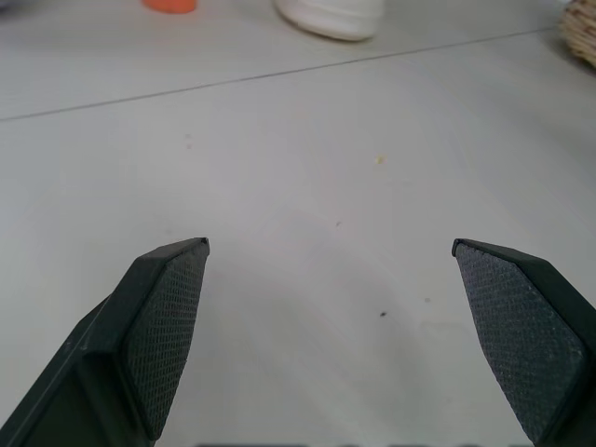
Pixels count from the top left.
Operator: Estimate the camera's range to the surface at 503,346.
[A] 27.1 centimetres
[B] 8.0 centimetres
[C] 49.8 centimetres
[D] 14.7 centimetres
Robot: [B] 8.0 centimetres
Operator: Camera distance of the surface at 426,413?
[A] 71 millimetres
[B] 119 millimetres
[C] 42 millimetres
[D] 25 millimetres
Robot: [B] 119 millimetres
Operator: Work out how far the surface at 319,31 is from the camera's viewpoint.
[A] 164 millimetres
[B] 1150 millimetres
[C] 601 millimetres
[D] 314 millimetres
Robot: [D] 314 millimetres
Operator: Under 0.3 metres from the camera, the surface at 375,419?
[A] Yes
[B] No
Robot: [A] Yes
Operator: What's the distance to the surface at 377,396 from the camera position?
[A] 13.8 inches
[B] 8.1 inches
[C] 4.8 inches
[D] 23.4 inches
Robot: [C] 4.8 inches
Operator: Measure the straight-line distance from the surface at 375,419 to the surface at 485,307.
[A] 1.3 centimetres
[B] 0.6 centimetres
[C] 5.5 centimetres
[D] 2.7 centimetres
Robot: [C] 5.5 centimetres
